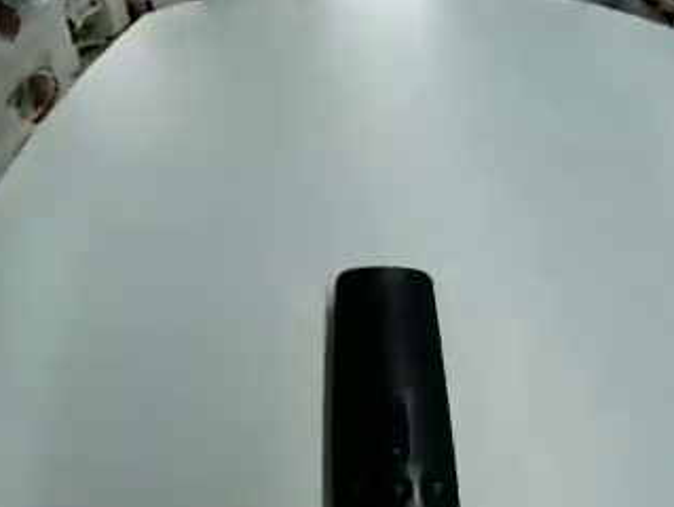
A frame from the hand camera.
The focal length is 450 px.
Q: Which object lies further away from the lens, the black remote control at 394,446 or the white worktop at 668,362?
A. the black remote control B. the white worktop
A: B. the white worktop
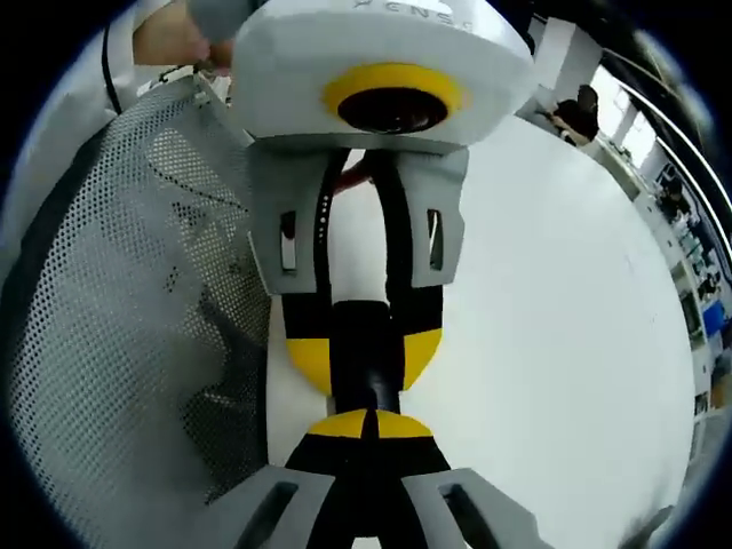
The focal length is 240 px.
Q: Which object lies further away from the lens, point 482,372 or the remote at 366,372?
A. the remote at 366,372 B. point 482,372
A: B. point 482,372
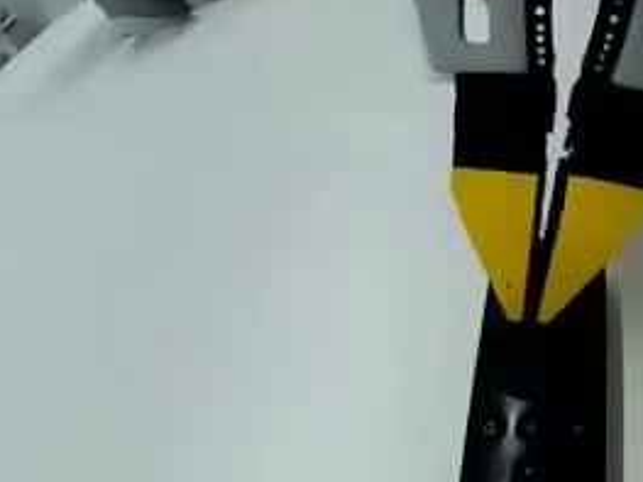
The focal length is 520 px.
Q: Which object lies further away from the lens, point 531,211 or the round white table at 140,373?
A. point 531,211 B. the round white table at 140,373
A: B. the round white table at 140,373
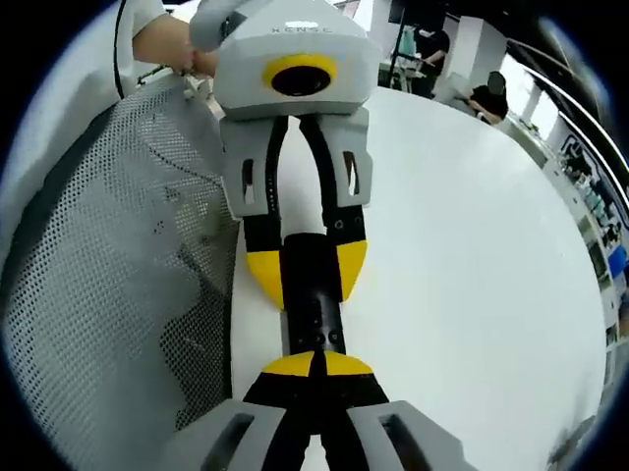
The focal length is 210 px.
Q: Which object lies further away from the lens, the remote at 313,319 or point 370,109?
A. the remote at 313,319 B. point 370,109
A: B. point 370,109
